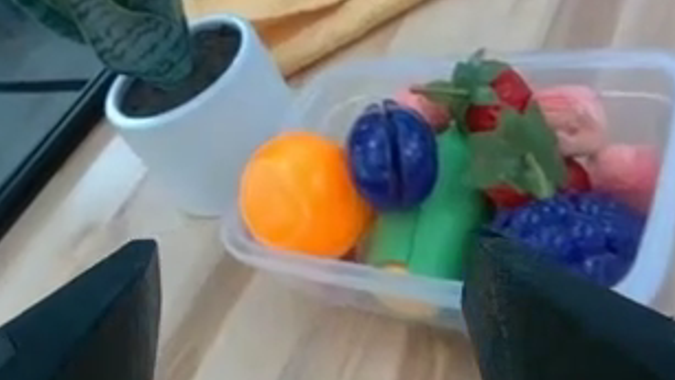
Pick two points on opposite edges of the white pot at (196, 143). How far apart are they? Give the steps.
Physical size ≈ 8.8 cm
Edge pixels: (146, 163), (276, 66)
Size in the image = √((276 - 146)² + (163 - 66)²) = 162 px
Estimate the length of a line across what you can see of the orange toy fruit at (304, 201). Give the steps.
Physical size ≈ 4.8 cm
Edge pixels: (295, 252), (318, 135)
Size in the image = √((318 - 295)² + (252 - 135)²) = 119 px
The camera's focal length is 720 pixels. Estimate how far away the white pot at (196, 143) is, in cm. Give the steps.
Depth = focal length × physical size / size in the image = 720 × 8.8 / 162 = 39.1 cm
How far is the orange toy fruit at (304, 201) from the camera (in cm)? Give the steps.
Depth = focal length × physical size / size in the image = 720 × 4.8 / 119 = 29.0 cm
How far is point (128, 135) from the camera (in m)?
0.381
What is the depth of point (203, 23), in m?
0.421
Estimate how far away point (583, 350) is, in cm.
7.3
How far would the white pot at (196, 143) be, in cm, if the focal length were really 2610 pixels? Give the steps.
Depth = focal length × physical size / size in the image = 2610 × 8.8 / 162 = 141.8 cm
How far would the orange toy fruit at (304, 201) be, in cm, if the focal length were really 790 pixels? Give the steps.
Depth = focal length × physical size / size in the image = 790 × 4.8 / 119 = 31.9 cm
